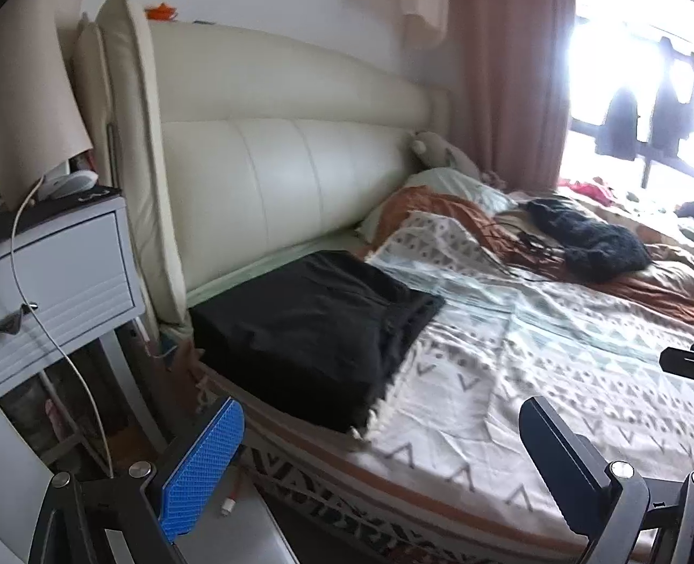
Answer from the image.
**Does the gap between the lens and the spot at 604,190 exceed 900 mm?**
Yes

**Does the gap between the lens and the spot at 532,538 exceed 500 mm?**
No

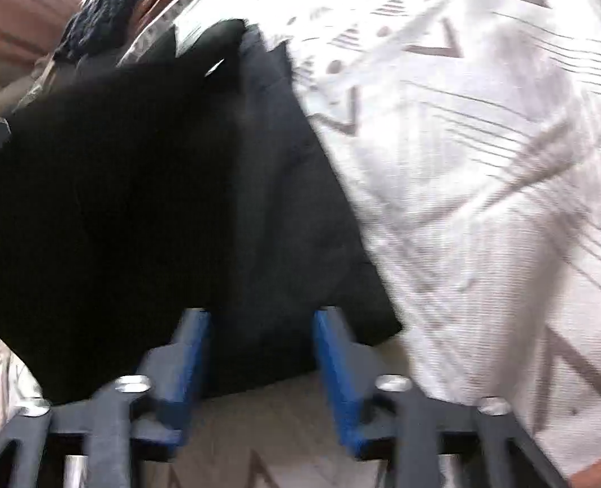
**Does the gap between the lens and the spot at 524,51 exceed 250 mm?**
No

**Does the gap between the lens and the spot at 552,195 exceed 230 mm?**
No

